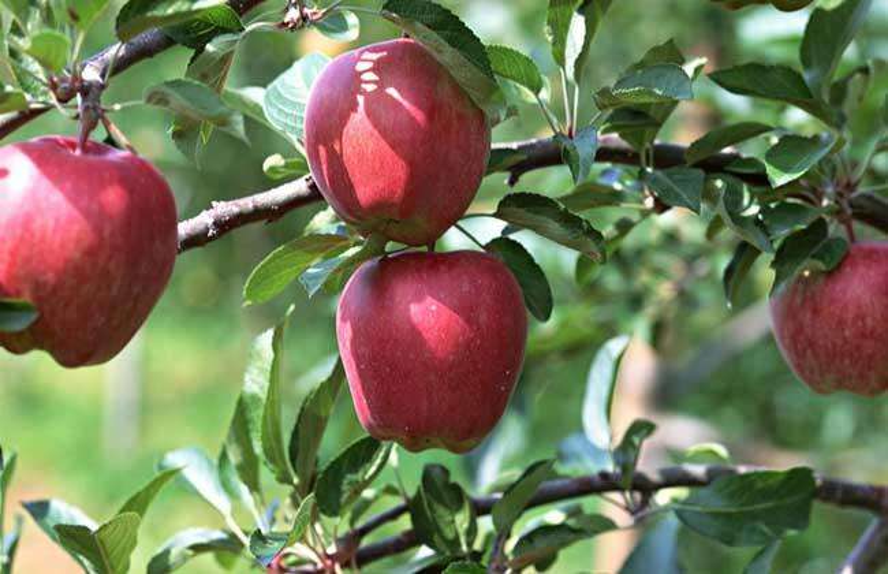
* **straight-line distance the leaf seen at 272,401 to the apple seen at 395,142:** 19.6 cm
* **camera depth of the spot at 827,212:** 89.9 cm
* **true distance the spot at 827,212 to the spot at 443,325:** 21.3 cm
* **the leaf seen at 272,401 depth estimate:** 90.8 cm
* **farther one between the spot at 812,330 and the spot at 370,148:** the spot at 812,330
* **range the spot at 812,330 to the spot at 370,148:** 26.5 cm
* **the apple seen at 395,142 camera range:** 75.7 cm
* **distance from camera to the spot at 443,325:** 78.9 cm
